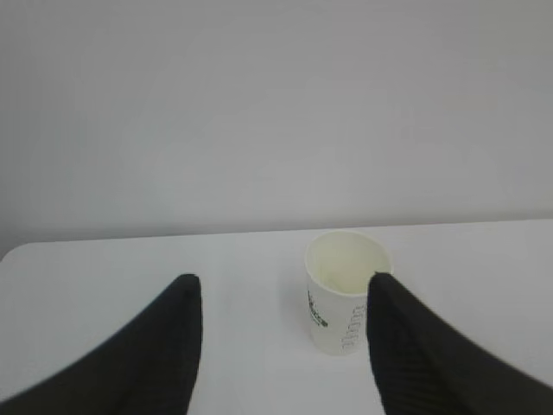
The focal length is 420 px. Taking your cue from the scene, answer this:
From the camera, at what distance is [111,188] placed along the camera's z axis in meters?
0.58

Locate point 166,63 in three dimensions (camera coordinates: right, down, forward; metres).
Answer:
(-0.122, -0.143, 0.471)

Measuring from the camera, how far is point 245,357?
453 mm

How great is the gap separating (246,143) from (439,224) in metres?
0.31

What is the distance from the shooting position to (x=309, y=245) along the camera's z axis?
42.5 centimetres

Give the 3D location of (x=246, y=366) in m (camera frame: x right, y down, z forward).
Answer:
(-0.031, 0.180, 0.446)

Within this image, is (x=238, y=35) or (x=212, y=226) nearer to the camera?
(x=238, y=35)

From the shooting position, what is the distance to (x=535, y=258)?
57.6 centimetres

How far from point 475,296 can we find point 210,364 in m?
0.33

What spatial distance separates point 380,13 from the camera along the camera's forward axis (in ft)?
1.47

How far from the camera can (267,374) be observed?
0.44 m

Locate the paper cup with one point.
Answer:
[342, 291]

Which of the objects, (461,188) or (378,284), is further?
(461,188)

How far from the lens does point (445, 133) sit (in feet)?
1.82

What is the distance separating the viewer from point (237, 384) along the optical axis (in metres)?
0.43

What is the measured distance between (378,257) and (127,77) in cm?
33.6

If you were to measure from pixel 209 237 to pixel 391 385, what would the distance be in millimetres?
522

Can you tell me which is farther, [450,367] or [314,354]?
[314,354]
